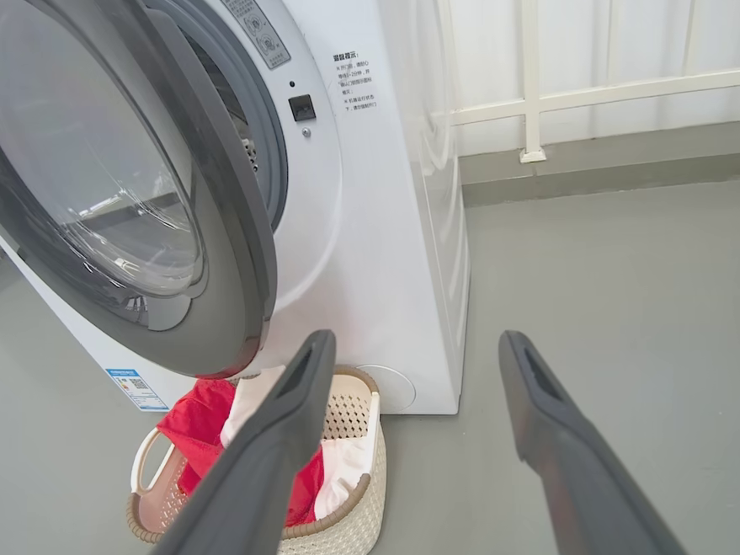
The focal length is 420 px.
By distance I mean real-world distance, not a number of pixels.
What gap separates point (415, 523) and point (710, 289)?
616 mm

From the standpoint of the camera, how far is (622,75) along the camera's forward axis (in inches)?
39.10

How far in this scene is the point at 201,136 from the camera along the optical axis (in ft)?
0.823

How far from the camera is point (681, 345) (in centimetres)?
58.2

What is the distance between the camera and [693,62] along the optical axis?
91.8cm

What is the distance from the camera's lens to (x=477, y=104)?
3.598 ft

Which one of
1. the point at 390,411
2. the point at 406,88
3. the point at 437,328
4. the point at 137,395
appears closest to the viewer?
the point at 406,88

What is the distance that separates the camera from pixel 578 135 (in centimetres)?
115.2

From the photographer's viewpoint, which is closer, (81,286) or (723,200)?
(81,286)

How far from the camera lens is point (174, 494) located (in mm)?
508

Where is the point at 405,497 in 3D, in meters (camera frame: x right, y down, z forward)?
(0.044, 0.274, 0.515)

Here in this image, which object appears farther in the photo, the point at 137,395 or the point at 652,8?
the point at 652,8

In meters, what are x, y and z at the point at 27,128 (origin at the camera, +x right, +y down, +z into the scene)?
(-0.378, -0.165, 0.473)

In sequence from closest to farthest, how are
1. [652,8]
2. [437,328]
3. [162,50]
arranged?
[162,50] < [437,328] < [652,8]

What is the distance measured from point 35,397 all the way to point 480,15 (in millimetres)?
1322

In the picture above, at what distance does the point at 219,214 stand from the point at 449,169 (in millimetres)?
400

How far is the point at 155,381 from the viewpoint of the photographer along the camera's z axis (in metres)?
0.679

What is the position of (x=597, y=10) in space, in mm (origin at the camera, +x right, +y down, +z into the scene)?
(543, -641, 934)

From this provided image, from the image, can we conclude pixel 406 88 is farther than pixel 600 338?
No

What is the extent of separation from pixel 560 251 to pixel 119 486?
90.1 cm

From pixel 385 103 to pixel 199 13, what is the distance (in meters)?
0.176

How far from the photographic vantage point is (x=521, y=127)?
3.660ft

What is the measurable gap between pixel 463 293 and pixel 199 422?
1.385 ft
